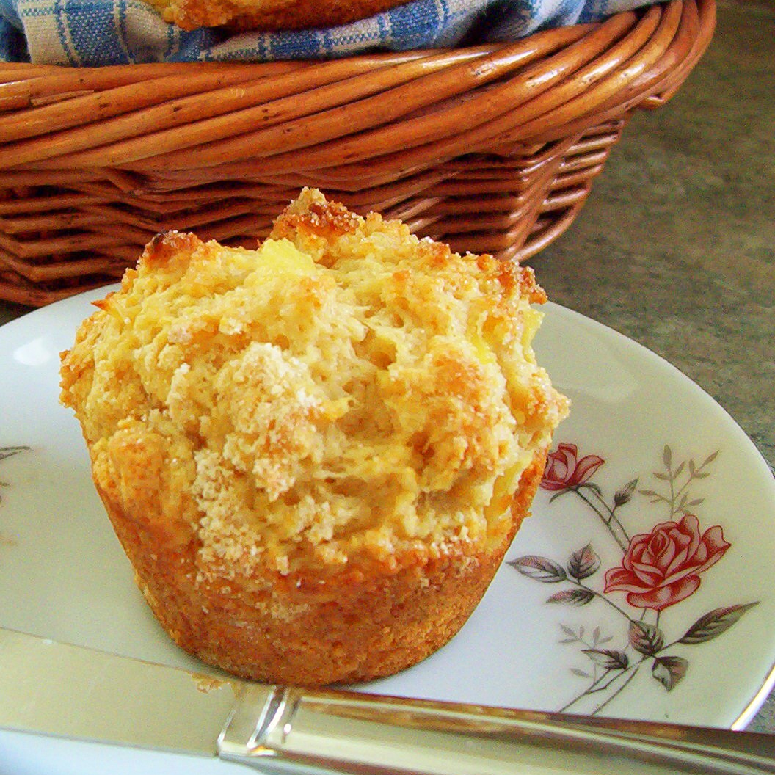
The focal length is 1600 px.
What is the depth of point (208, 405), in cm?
24.4
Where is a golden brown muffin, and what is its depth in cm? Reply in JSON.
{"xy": [313, 438], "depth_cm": 23.7}
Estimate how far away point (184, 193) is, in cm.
33.3
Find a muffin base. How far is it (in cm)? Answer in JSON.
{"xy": [318, 609], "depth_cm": 24.3}
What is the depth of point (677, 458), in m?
0.284
